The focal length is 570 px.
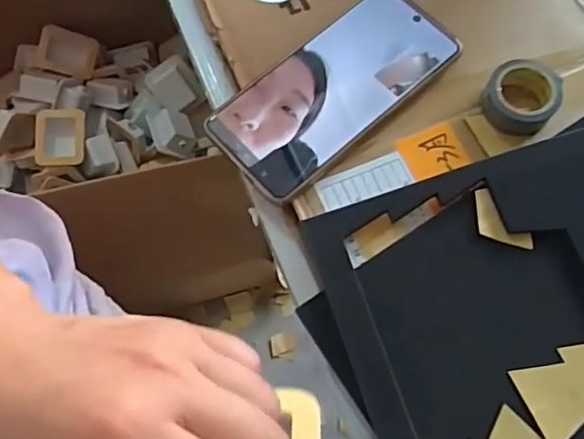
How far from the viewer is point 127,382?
7.07 inches

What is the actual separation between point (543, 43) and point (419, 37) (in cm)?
9.0

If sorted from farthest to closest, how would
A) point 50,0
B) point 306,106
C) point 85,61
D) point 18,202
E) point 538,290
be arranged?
point 85,61 → point 50,0 → point 18,202 → point 306,106 → point 538,290

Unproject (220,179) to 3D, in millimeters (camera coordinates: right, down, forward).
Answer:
(-69, -39, 549)

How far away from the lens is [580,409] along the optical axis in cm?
30.2

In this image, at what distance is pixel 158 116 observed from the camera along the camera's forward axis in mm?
817

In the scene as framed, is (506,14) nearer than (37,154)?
Yes

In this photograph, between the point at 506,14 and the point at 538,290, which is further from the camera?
the point at 506,14

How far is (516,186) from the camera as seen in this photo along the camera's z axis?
13.33 inches

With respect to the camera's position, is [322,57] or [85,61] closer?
[322,57]

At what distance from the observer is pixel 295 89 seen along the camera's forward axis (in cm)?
37.3

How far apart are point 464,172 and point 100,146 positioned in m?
0.588

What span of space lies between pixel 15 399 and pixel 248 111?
22.8 centimetres

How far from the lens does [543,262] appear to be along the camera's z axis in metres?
0.330

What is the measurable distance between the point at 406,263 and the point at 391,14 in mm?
172

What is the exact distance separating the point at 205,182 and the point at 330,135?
22.0 cm

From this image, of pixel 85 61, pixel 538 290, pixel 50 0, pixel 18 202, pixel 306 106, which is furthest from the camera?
pixel 85 61

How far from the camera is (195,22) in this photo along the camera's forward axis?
1.350 ft

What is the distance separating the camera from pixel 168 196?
0.544 meters

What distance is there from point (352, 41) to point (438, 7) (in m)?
0.073

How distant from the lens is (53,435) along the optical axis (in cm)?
17.4

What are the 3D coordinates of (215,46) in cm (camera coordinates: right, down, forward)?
(-5.3, -12.1, 39.8)

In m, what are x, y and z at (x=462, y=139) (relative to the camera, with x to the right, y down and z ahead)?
(0.111, -0.052, 0.369)
